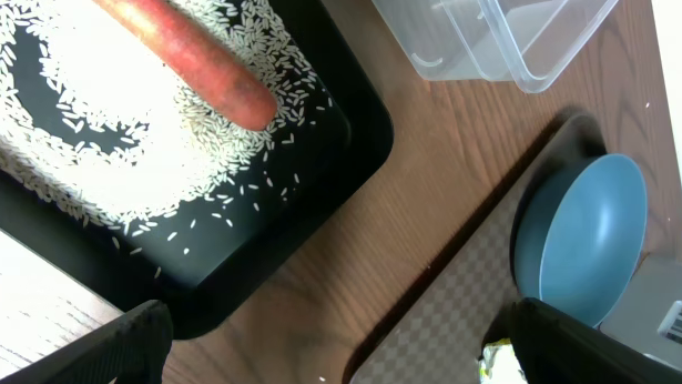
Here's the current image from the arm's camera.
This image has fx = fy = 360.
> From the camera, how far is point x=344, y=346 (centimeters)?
30.3
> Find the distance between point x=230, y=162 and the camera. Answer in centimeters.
22.8
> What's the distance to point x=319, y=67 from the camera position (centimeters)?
23.8
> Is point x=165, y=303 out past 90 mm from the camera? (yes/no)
Yes.
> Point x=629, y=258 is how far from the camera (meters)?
0.421
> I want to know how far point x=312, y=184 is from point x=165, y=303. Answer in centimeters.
12.0
